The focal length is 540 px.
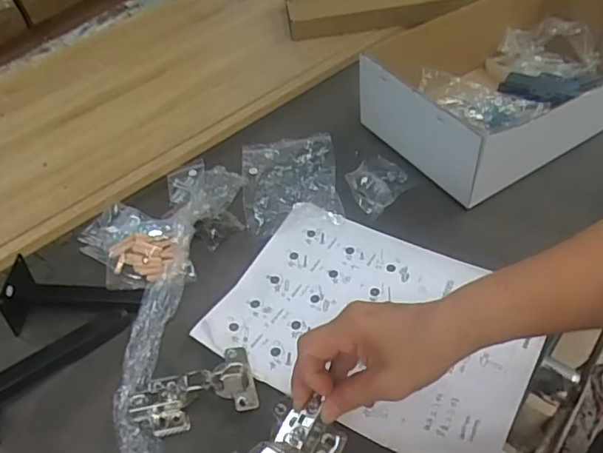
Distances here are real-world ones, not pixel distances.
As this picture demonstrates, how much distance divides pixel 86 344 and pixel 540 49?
73.3 centimetres

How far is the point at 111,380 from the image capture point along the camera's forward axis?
501 millimetres

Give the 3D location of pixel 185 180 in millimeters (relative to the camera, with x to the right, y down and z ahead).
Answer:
(-145, -58, 674)

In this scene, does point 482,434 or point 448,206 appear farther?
point 448,206

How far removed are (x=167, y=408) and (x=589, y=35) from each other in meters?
0.749

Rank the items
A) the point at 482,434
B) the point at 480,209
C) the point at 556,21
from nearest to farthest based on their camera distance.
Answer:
the point at 482,434
the point at 480,209
the point at 556,21

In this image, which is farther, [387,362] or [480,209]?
[480,209]

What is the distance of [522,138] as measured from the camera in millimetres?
557

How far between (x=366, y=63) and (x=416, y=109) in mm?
95

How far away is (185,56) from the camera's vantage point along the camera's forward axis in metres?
0.844

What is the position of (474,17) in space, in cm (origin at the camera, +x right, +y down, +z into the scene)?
(23.5, -28.3, 72.6)

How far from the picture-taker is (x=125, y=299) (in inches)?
21.05

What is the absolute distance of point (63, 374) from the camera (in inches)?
20.19

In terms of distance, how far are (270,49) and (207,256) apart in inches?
16.10

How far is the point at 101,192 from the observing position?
26.11 inches

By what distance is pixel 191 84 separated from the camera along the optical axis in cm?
79.4

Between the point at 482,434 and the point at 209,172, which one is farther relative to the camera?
the point at 209,172

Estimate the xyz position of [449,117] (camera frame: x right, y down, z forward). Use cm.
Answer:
(15.2, -11.2, 55.1)

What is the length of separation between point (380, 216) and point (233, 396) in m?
0.264

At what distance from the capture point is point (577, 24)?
763 millimetres

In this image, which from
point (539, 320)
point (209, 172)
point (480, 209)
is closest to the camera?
point (539, 320)

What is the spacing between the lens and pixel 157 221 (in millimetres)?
610

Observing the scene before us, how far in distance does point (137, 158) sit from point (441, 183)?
15.48 inches
